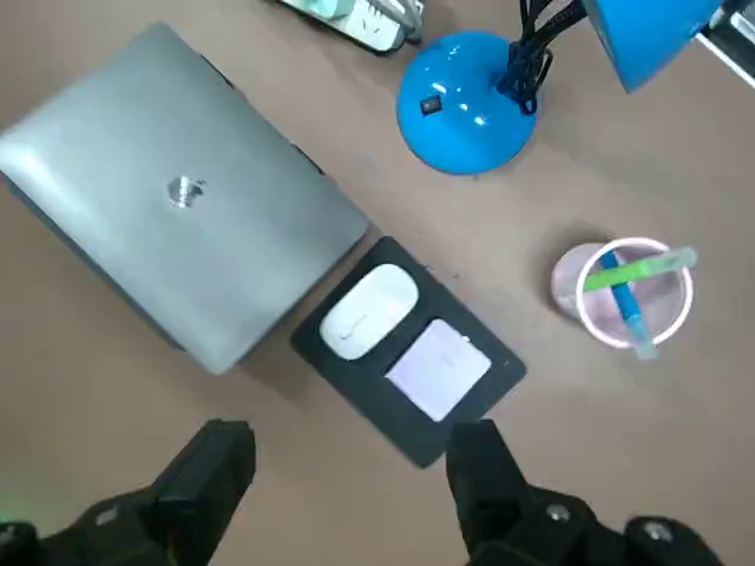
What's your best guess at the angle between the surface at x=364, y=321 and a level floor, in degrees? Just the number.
3

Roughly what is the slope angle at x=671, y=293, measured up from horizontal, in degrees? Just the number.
81

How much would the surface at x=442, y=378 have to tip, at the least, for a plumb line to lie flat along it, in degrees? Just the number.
88

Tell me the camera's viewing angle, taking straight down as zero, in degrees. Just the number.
9

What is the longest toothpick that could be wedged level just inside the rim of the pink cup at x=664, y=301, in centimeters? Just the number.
8

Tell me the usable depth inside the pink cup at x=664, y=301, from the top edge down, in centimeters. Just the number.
9

